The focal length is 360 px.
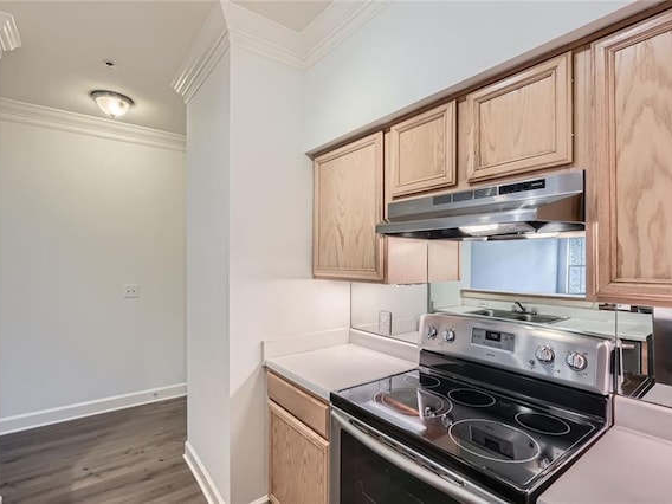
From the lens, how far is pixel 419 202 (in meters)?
1.47

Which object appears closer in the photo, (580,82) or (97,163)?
(580,82)

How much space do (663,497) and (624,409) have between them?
0.36 m

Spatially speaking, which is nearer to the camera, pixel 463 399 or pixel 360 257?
pixel 463 399

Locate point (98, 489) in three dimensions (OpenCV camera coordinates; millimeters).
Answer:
(-1461, 1460, 2194)

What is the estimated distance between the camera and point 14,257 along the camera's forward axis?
9.53 feet

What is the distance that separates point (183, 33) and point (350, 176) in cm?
128

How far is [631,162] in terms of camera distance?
3.34 feet

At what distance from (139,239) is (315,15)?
2643 mm

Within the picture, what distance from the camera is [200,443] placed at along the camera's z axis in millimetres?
2327

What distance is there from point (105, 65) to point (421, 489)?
289 cm

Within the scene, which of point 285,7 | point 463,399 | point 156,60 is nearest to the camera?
point 463,399

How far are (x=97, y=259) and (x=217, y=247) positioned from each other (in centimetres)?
196

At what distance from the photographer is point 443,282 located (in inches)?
73.0

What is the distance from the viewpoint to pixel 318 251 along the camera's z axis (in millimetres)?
2148

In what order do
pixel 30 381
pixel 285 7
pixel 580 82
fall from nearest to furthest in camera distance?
pixel 580 82 → pixel 285 7 → pixel 30 381

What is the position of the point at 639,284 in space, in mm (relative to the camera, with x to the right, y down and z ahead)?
(819, 88, 1013)

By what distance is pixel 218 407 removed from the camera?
2.05m

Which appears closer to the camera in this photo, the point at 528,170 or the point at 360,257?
the point at 528,170

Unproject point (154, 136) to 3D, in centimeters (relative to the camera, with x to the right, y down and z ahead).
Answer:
(-179, -114, 354)

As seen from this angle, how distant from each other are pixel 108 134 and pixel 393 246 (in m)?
3.03

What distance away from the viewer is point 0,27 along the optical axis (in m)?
1.82

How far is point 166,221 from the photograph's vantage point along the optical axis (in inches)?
143
